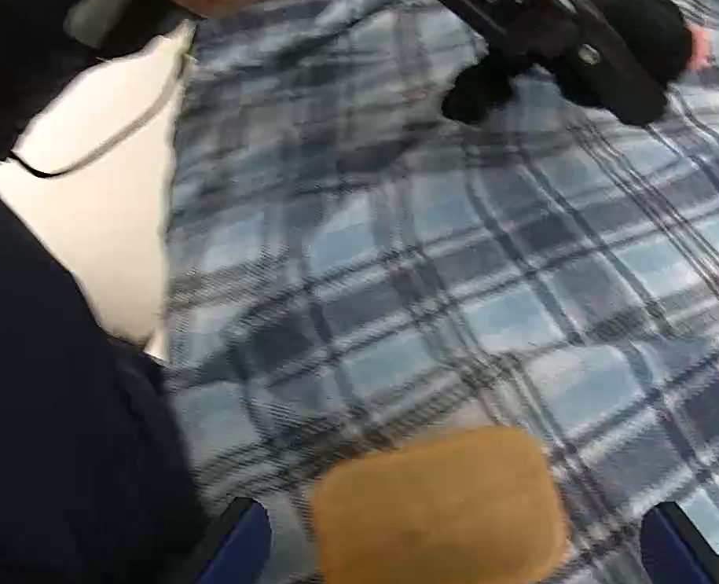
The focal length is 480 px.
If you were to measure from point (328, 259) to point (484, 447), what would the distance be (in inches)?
2.94

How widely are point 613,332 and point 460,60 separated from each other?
0.16 metres

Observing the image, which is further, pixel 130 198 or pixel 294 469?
pixel 130 198

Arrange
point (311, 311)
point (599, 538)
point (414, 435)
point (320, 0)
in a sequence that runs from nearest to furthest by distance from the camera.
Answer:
point (599, 538), point (414, 435), point (311, 311), point (320, 0)

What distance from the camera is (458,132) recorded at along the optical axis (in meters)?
0.17

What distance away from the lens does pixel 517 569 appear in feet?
0.27

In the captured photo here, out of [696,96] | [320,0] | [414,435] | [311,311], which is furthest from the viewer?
[320,0]

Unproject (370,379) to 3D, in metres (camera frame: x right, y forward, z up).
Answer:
(0.003, 0.127, -0.023)

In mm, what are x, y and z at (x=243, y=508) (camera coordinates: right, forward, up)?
(-27, 96, -46)

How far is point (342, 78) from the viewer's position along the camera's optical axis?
0.23m

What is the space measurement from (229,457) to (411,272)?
0.246ft

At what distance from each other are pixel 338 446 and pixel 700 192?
0.509ft

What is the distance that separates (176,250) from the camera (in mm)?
183

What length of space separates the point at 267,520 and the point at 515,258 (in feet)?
0.34

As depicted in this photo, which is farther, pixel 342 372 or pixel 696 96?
pixel 696 96

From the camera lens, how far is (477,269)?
0.14 metres

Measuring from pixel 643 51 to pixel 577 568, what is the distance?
13.9cm

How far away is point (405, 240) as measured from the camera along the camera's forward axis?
5.99 inches

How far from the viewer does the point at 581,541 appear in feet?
0.30

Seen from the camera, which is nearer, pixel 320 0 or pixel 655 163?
pixel 655 163

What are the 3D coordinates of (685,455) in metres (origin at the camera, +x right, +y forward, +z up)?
(0.080, 0.094, -0.039)

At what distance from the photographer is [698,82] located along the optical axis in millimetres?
176

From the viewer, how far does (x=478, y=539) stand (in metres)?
0.09
